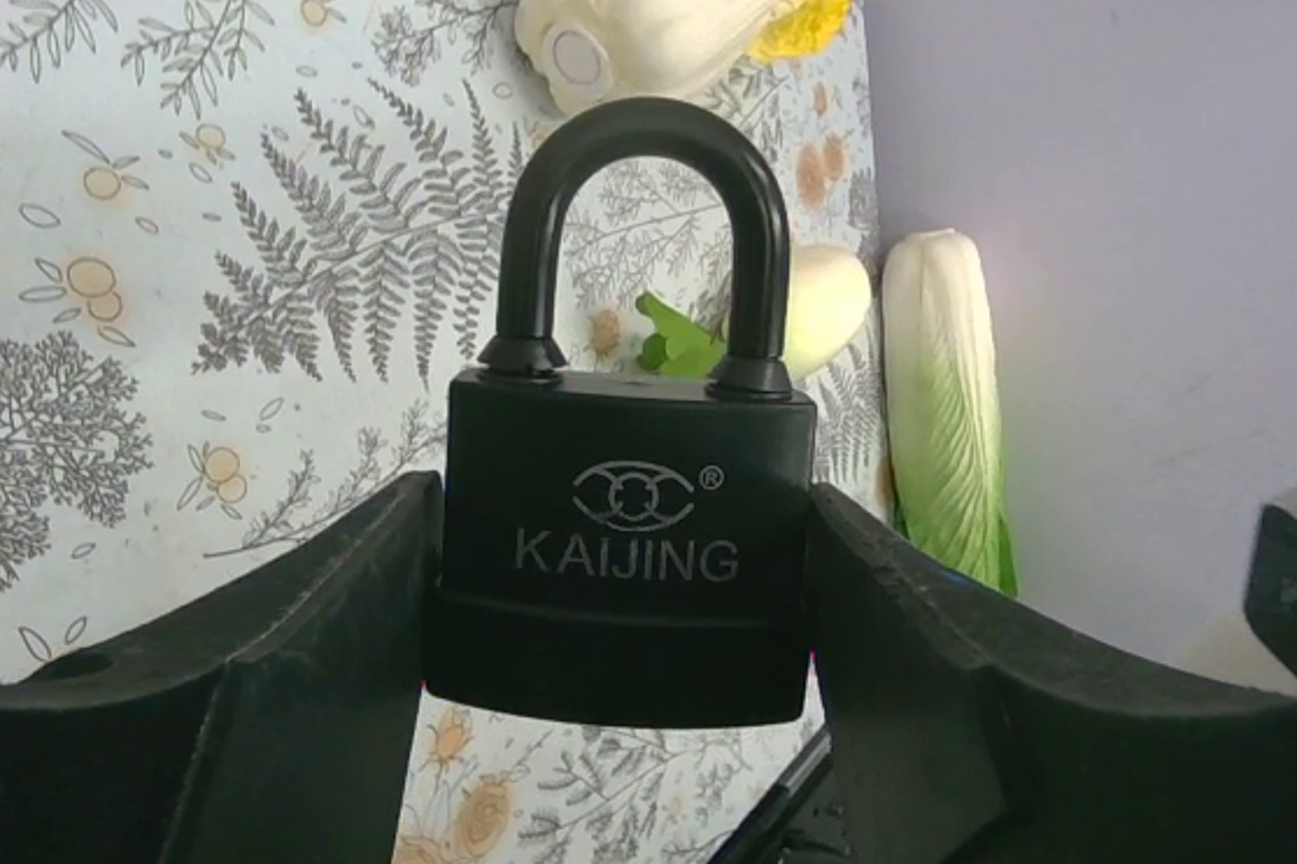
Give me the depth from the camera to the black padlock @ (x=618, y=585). About 0.127 m.
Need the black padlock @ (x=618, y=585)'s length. About 0.088 m.
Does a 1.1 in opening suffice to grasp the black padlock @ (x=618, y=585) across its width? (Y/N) N.
